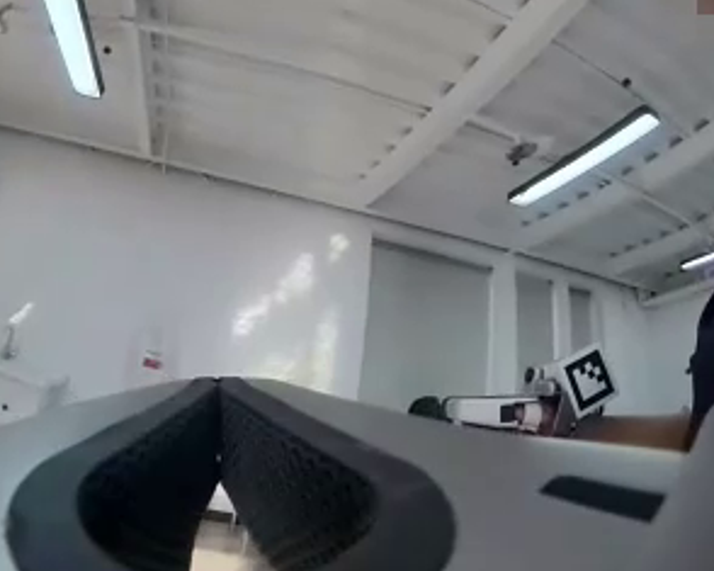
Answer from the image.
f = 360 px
Q: So how far away from us is the surface at (258, 246) in this picture? No need to be exact. Use a full sentence.
A: The camera sees the surface at (258, 246) at a depth of 3.1 m.
Q: distance from camera to the surface at (161, 20)? No need to be exact. Use a full sentence.
A: The distance from the camera to the surface at (161, 20) is 1.5 m.
Q: depth of the surface at (338, 108)
No need to be exact. Use a full sentence.
A: The depth at the surface at (338, 108) is 2.4 m.
Q: Measure the surface at (161, 20) to the surface at (27, 147), straight line. No need to be exact. Use a full sentence.
A: The distance from the surface at (161, 20) to the surface at (27, 147) is 2.0 m.
Q: Quick one: the surface at (27, 147) nearer the lens than the surface at (314, 44)? (Y/N)
A: N.
